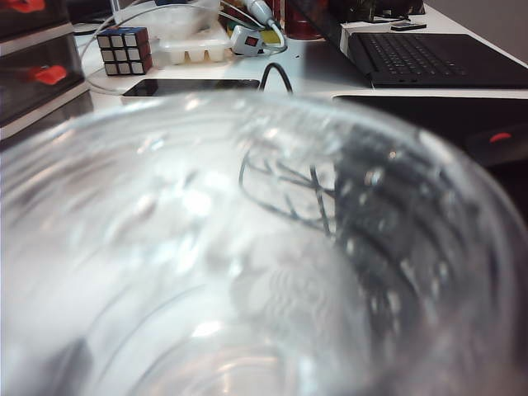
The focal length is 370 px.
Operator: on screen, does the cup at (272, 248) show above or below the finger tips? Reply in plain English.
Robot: In the picture, the cup at (272, 248) is above the finger tips.
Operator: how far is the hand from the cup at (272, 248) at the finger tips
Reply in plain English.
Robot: Around 16.3 centimetres to the cup at (272, 248).
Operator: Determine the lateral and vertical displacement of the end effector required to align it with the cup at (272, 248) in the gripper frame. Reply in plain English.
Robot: Move the gripper 0.9 centimetres right and 7.5 centimetres down.
